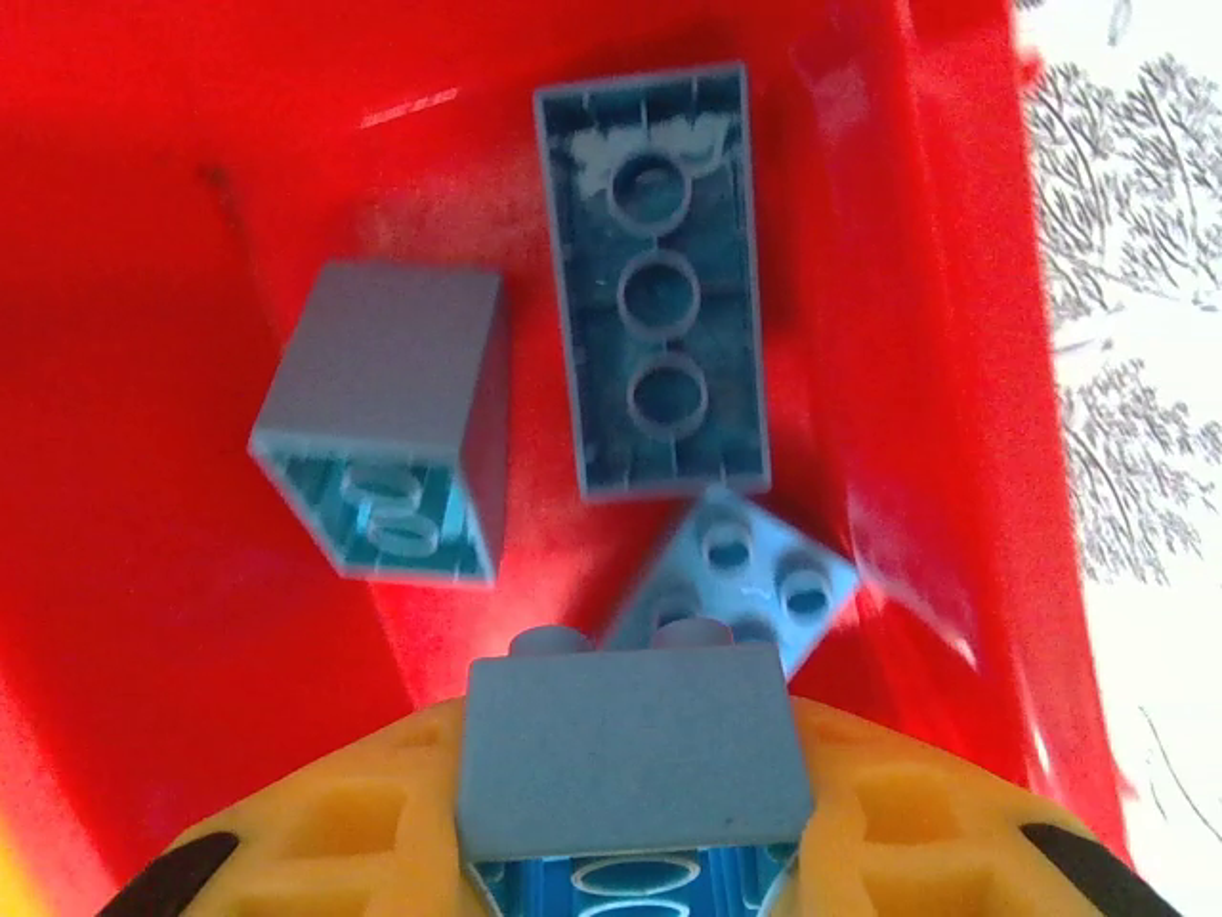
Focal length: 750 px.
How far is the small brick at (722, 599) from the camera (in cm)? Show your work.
Actual size ≈ 3.2 cm
Endpoints: (657, 559), (810, 653)
Size in the image = √((810 - 657)² + (653 - 559)²) = 180 px
Depth = focal length · actual size / size in the image = 750 · 3.2 / 180 = 13.3 cm
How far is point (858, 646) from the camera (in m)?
0.152
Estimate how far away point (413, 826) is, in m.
0.064
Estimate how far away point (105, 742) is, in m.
0.089
